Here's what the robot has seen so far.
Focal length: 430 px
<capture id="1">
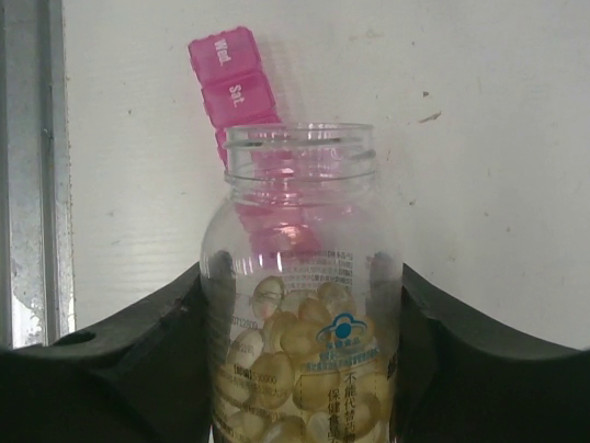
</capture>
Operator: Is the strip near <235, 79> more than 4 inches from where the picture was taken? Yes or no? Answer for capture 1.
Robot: yes
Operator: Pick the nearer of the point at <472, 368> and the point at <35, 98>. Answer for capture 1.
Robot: the point at <472, 368>
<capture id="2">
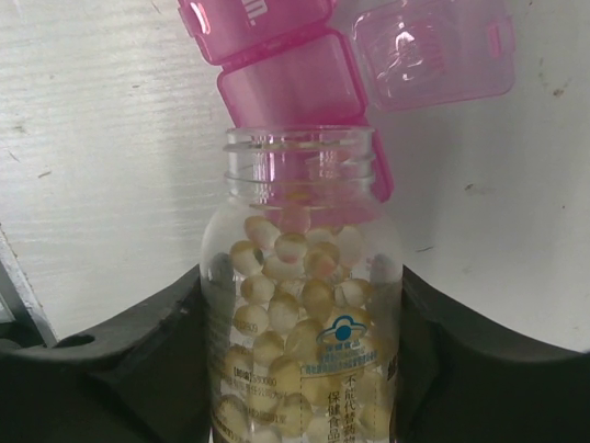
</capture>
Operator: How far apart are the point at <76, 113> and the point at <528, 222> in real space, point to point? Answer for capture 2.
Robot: Roughly 6.7 inches.
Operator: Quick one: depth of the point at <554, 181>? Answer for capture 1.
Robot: Approximately 10.4 inches.
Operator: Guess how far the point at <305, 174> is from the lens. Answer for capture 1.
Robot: Its depth is about 3.6 inches.
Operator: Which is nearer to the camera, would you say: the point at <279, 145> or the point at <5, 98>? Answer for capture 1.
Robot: It's the point at <279, 145>.
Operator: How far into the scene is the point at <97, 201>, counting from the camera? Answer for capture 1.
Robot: Close to 10.5 inches.
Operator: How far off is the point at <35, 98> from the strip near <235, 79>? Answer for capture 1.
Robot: It's about 5.4 inches.
